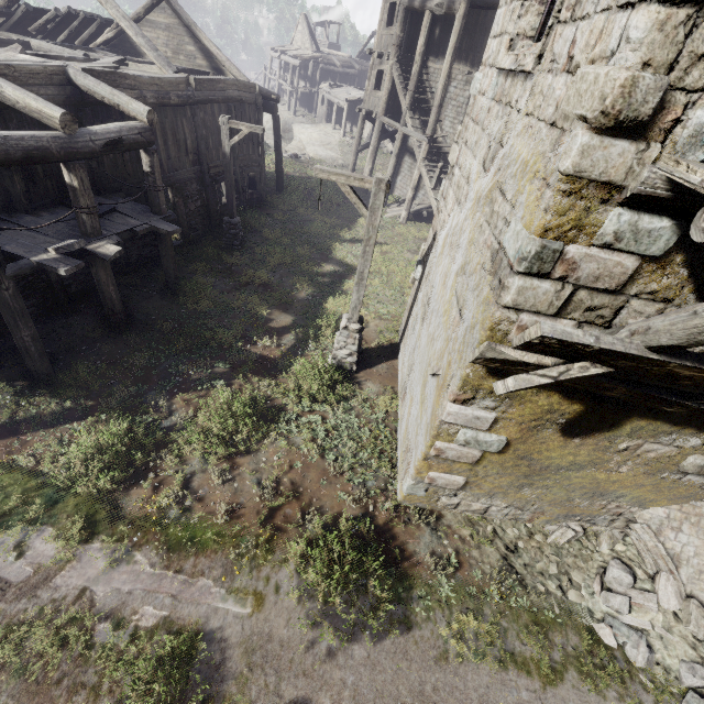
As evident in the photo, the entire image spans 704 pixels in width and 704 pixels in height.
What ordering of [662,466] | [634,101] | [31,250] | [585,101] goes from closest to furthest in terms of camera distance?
[634,101] → [585,101] → [662,466] → [31,250]

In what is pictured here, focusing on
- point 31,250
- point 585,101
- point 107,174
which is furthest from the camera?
point 107,174

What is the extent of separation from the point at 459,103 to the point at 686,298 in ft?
64.2

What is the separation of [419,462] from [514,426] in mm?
1721

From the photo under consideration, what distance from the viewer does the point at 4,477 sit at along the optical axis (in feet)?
21.6

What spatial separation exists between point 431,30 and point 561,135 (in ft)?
73.3

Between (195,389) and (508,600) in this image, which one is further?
(195,389)

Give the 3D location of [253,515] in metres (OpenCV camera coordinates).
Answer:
(-1.85, 3.07, 6.61)

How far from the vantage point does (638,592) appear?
5.86m

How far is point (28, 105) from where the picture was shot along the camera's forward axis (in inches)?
290

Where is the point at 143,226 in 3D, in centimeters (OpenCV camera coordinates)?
(-585, -354, 988)

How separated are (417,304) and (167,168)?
10906mm

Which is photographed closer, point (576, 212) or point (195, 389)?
point (576, 212)

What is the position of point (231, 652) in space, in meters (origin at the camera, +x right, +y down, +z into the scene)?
(-1.70, 4.26, 4.98)

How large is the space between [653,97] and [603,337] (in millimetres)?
1810

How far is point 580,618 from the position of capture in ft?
19.0

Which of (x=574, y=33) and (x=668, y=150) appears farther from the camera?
(x=574, y=33)

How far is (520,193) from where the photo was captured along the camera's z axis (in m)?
3.91

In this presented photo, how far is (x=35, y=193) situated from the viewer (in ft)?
30.3

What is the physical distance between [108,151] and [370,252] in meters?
6.91

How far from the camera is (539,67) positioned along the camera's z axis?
13.3ft

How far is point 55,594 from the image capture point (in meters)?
5.25

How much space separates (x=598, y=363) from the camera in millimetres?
3105
